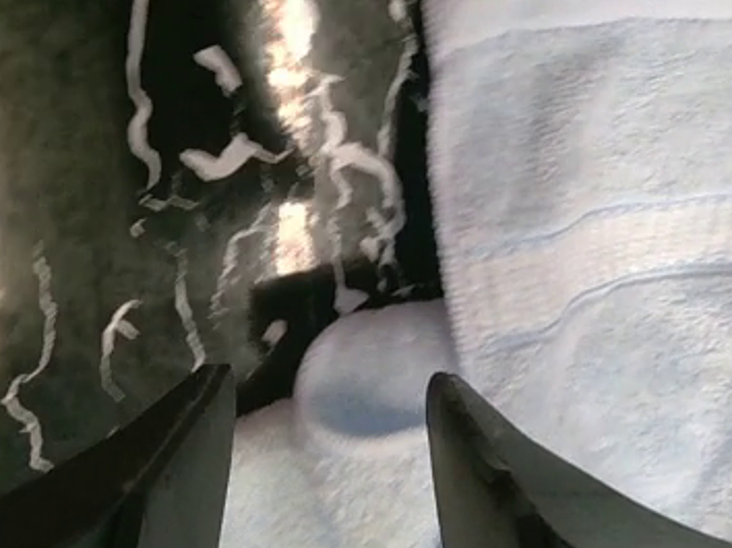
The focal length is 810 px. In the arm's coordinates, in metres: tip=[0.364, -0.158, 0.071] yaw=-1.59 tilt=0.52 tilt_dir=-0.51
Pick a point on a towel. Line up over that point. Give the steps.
Towel: at (710, 261)
Where the gripper would land: (271, 273)
Error right in the picture ≈ 0.126 m
Error up in the picture ≈ -0.007 m
Picture right, in the arm's axes = (cos(yaw), sin(yaw)) = (cos(-1.59), sin(-1.59)) = (-0.019, -1.000)
Picture up, in the arm's axes = (-sin(yaw), cos(yaw)) = (1.000, -0.019)
Move = error right × picture right + error up × picture up = 0.126 × (-0.019, -1.000) + (-0.007) × (1.000, -0.019) = (-0.009, -0.126) m
New position = tip + move = (0.364, -0.158) + (-0.009, -0.126) = (0.355, -0.284) m
Length of the move = √((-0.009)² + (-0.126)²) = 0.126 m
Lined up to begin with (within 0.02 m)? 0.126 ≥ 0.02, so no
